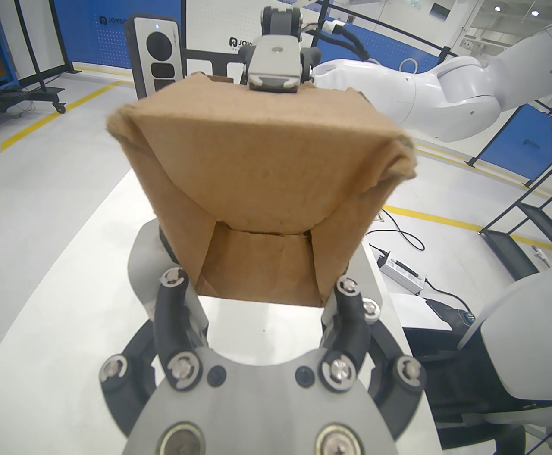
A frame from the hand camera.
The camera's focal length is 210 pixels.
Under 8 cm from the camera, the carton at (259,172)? yes
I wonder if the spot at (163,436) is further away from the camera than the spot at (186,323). no
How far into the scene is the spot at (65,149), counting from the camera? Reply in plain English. The distance from the camera to the spot at (65,149) is 136.8 cm.
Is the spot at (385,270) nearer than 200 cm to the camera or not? yes
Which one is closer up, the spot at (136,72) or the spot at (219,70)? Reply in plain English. Between the spot at (219,70) and the spot at (136,72), the nearer to the camera turns out to be the spot at (136,72).
